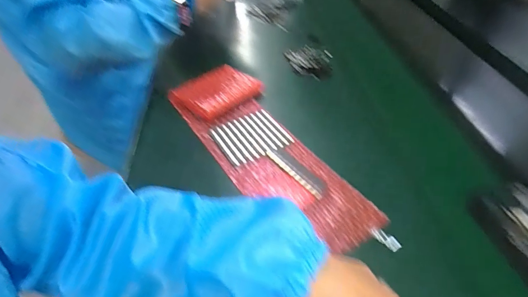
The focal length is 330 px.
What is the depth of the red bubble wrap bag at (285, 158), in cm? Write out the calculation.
Endpoints: (193, 78), (353, 248)
Actual size ≈ 33.5 cm
Apparent size = sqrt((353 - 193)^2 + (248 - 78)^2) = 233 px
Depth = focal length * actual size / apparent size = 330 * 33.5 / 233 = 47.4 cm
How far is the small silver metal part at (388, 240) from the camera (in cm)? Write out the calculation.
Endpoints: (373, 229), (399, 249)
Actual size ≈ 3.5 cm
Apparent size = sqrt((399 - 373)^2 + (249 - 229)^2) = 33 px
Depth = focal length * actual size / apparent size = 330 * 3.5 / 33 = 35.0 cm
